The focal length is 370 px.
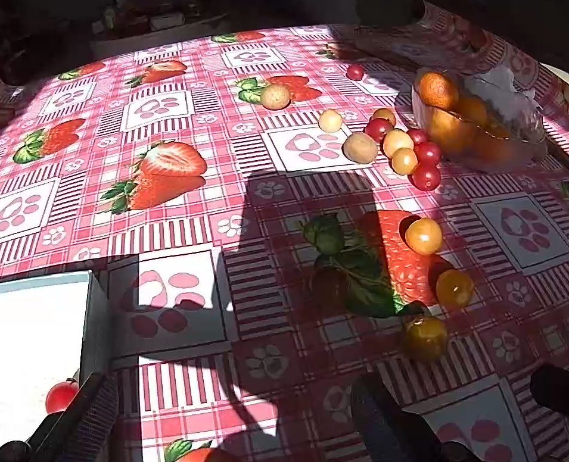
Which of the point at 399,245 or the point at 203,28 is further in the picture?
the point at 203,28

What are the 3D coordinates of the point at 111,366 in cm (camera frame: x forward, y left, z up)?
(15.4, 8.3, -6.4)

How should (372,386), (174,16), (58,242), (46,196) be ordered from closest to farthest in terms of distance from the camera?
(372,386), (58,242), (46,196), (174,16)

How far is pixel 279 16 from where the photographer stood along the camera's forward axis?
1950 millimetres

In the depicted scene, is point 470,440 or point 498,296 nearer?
point 470,440

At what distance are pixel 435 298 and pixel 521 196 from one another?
14.6cm

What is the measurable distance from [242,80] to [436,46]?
0.348 metres

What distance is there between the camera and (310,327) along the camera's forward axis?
0.176 metres

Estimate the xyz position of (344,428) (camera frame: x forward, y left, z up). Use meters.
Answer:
(0.140, -0.028, -0.083)

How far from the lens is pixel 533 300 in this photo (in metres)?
0.186

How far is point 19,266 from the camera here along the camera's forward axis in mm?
203

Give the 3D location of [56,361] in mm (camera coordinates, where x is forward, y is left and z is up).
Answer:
(153, 115, -64)

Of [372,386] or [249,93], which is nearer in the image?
[372,386]

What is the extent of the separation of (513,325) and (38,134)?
0.470 m

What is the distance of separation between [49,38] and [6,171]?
10.871ft

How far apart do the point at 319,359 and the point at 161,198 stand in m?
0.153

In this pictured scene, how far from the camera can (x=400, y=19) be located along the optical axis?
47.26 inches

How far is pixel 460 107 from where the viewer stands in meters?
0.296

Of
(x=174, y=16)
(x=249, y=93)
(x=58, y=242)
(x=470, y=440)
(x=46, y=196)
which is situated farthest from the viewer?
(x=174, y=16)

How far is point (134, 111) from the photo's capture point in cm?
35.1

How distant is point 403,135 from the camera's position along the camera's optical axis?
0.878 feet

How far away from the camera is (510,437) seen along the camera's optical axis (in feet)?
0.429

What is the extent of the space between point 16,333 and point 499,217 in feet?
1.065
